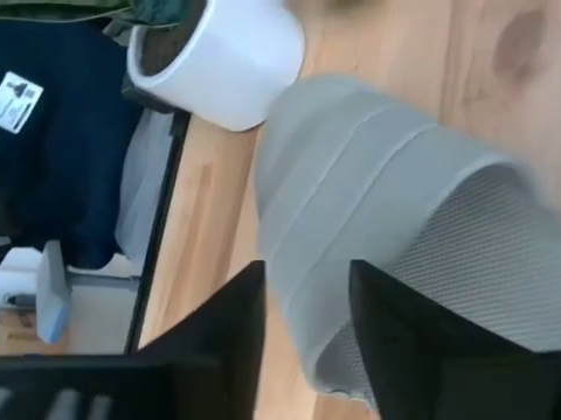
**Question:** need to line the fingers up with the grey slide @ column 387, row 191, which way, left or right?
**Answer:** right

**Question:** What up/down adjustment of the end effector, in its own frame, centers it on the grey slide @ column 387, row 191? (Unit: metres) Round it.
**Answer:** 0.02 up

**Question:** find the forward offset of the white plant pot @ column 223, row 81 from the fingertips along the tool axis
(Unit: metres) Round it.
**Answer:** 0.14

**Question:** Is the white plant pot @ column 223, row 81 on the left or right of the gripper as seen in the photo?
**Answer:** left

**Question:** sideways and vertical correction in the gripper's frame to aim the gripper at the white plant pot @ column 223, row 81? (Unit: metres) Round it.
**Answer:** 0.04 to the left; 0.05 up

